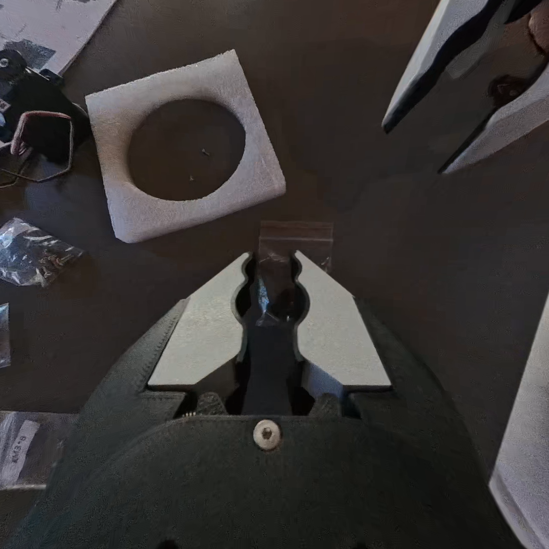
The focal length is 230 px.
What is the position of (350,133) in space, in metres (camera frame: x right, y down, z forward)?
(0.057, -0.105, 0.172)

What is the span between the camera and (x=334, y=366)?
0.068 meters

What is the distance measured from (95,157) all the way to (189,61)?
0.360ft

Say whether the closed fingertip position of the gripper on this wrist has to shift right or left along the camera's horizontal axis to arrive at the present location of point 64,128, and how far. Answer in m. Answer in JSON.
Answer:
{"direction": "left", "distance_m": 0.147}

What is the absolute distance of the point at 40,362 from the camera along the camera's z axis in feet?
0.479

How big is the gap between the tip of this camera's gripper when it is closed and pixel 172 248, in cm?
7.0

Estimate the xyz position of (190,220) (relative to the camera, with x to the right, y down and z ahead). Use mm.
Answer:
(-55, -35, 152)

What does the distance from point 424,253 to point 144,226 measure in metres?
0.184

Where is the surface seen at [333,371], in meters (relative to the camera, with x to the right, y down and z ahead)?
(0.017, 0.028, 0.067)

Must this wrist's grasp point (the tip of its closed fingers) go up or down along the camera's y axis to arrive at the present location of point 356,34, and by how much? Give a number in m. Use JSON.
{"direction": "up", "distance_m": 0.182}

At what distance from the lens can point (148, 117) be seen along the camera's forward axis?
180 millimetres

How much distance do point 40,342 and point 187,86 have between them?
206 millimetres

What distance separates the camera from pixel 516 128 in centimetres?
10.0

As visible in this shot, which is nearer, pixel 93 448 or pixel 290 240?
pixel 93 448

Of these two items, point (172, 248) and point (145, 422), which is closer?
point (145, 422)

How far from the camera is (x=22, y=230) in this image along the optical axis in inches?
6.24

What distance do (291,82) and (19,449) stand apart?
30.5 centimetres

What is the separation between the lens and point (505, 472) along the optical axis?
0.130 meters

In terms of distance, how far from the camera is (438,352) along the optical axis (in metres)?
0.140

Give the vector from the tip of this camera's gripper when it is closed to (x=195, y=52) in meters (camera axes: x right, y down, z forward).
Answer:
(-0.065, -0.170, 0.038)

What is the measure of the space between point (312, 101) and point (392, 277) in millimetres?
146

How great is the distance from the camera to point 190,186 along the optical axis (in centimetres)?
16.7

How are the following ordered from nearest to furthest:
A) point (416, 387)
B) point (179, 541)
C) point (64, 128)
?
point (179, 541)
point (416, 387)
point (64, 128)

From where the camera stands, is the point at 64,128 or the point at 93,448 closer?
the point at 93,448

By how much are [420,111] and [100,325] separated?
0.273m

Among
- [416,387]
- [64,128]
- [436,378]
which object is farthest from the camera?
[64,128]

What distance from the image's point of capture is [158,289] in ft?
0.503
